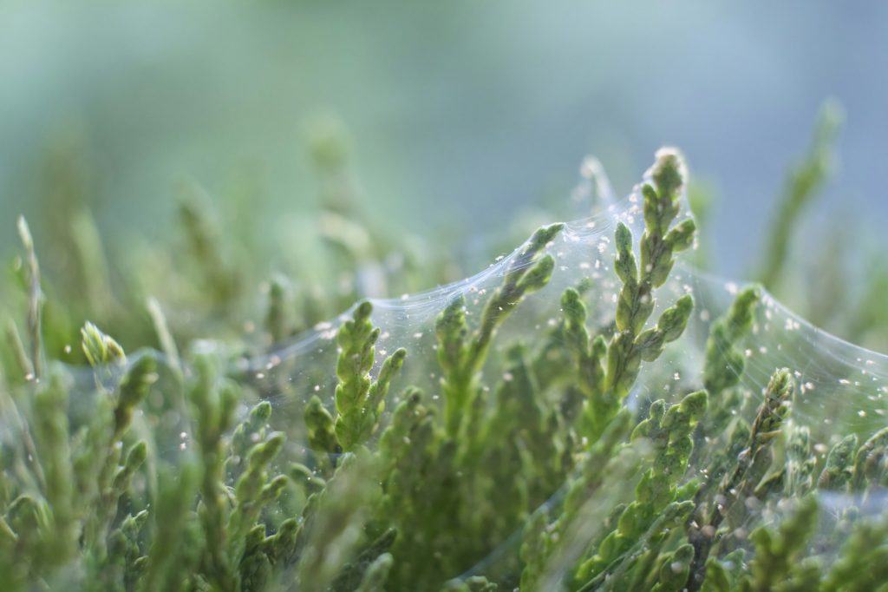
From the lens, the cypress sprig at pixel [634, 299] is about 0.121 m away.
